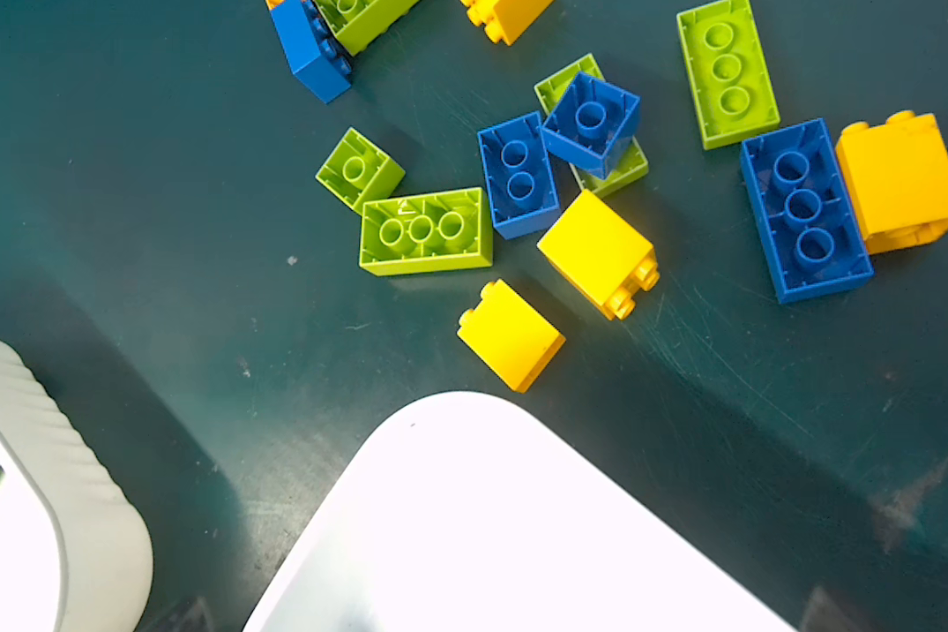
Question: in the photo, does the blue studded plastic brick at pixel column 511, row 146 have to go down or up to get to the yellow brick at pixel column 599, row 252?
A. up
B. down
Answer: B. down

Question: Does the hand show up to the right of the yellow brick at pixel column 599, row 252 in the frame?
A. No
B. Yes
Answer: A. No

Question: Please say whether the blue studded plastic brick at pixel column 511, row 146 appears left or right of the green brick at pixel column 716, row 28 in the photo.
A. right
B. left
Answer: B. left

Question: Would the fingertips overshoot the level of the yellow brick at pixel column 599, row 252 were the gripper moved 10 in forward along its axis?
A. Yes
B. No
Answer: A. Yes

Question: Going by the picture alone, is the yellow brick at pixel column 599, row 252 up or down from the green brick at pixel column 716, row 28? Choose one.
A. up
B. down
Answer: B. down

